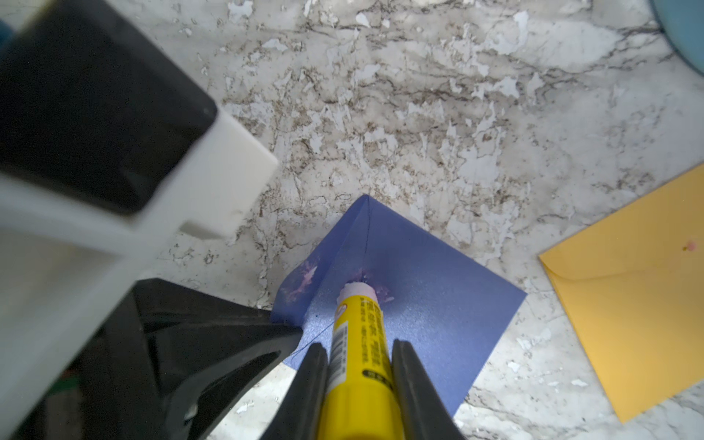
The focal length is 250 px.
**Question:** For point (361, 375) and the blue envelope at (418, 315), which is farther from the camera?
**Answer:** blue envelope at (418, 315)

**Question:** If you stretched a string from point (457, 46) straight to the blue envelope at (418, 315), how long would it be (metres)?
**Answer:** 0.147

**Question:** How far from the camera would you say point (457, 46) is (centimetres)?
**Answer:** 14.4

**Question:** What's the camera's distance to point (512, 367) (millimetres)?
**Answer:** 151

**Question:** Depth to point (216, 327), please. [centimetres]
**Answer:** 9.7

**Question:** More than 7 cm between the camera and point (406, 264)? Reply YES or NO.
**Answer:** YES

